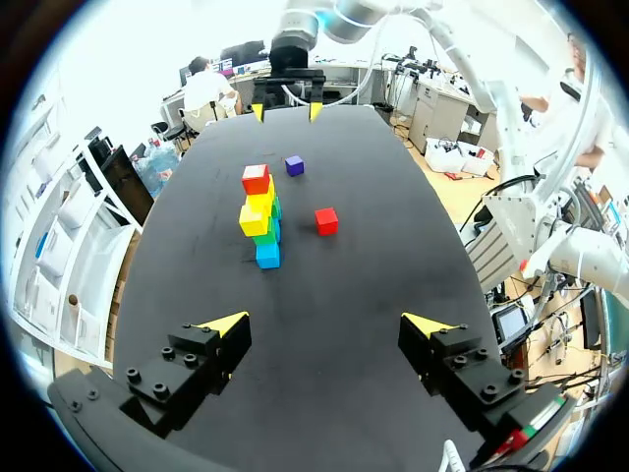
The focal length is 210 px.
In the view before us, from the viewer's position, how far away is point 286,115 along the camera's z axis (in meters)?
0.646

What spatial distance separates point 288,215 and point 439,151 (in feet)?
6.030

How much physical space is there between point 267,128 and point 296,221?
42.4 centimetres

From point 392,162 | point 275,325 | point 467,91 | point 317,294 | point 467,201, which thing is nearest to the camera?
point 275,325

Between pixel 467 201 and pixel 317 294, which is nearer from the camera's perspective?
pixel 317 294

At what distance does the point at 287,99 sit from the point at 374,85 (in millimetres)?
1295

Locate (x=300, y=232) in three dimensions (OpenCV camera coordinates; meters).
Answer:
(-0.040, -0.014, 0.349)

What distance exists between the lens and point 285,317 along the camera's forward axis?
26.9cm

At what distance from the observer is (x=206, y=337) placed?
6.4 centimetres

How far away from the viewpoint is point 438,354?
2.43 inches

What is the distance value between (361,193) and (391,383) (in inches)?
13.40

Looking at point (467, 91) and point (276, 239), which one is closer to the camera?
point (276, 239)

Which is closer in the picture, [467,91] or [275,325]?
[275,325]

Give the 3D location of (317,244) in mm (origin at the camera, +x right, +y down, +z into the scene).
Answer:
(-9, 5, 336)

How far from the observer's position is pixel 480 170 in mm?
1723

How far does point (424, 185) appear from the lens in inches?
16.65

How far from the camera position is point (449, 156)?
5.233ft

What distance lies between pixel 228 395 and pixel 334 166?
482 mm

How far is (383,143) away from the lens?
1.725 ft

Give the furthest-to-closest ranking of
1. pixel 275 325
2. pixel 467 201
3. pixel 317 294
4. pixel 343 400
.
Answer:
pixel 467 201 → pixel 317 294 → pixel 275 325 → pixel 343 400

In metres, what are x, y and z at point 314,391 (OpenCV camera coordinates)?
(-0.011, 0.190, 0.211)

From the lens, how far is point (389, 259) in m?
0.319

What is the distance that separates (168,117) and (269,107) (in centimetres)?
152.0
